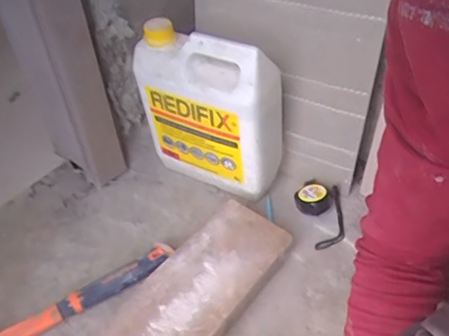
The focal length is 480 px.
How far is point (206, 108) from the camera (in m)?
0.702
